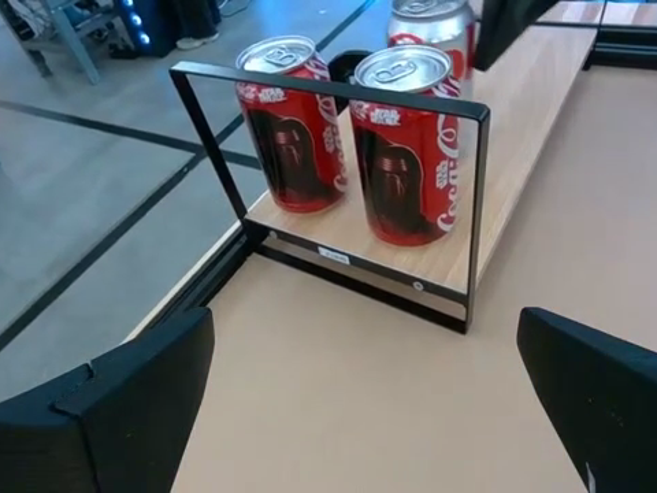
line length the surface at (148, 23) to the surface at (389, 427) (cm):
339.1
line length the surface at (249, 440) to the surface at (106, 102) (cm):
307.8
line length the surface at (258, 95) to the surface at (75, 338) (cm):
156.7
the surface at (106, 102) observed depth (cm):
283.4
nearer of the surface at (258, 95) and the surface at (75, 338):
surface at (258, 95)
